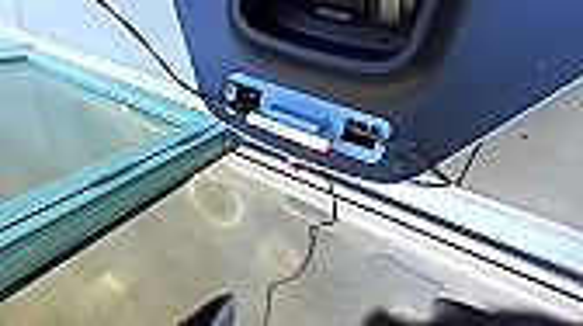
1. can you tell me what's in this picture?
a dark blue-grey device with a recessed opening and a lighter panel sits by a metal-edged strip, with a teal-framed glass panel to the left and a pale surface in front.
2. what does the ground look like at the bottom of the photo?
it's a pale, beige-grey surface with a thin dark wavy line running across it and a few faint round marks.
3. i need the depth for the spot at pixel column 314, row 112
approx. 0.388 m
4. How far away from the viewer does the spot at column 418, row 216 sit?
approx. 0.663 m
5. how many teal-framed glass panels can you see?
just one
